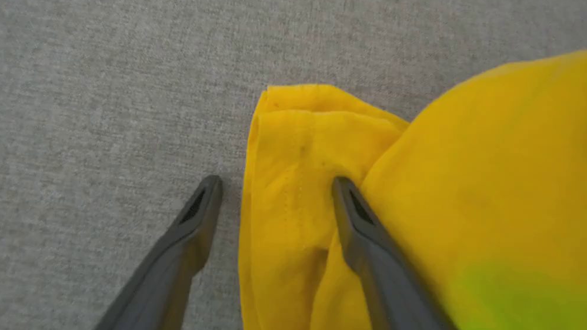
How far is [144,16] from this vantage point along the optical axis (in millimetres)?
104

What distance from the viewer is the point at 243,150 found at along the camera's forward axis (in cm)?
10.2

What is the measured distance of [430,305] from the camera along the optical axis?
6.4 centimetres

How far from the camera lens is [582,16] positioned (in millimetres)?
160

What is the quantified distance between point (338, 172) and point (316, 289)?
0.039m

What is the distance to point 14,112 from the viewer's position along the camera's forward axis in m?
0.088

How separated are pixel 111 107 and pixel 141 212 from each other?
3.8 cm

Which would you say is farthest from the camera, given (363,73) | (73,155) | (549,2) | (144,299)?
(549,2)

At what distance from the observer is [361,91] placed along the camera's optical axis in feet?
0.380

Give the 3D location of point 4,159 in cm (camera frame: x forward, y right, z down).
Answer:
(8.5, -9.3, -0.1)

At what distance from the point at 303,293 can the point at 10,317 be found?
0.088 meters

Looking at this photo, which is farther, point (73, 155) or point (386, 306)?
point (73, 155)

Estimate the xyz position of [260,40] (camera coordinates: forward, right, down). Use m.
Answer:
(0.112, -0.013, -0.049)

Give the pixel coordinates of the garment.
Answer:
(490,183)

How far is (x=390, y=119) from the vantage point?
11.3 centimetres

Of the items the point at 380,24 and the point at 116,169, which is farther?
the point at 380,24

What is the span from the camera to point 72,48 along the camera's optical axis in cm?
9.6
